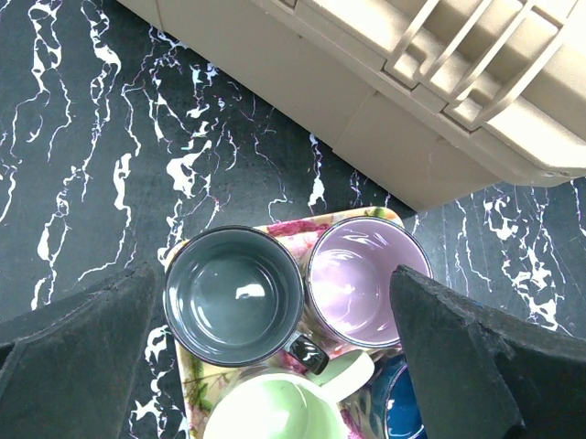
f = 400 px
Prompt: Does moving the mauve cup at pixel (363,246) leftward, as the camera sees it, eat into the gap between it and the pale green cup at pixel (275,404)?
Response: Yes.

Prompt: To move the view from the mauve cup at pixel (363,246) over to the pale green cup at pixel (275,404), should the frame pan right or left?
Response: Left.

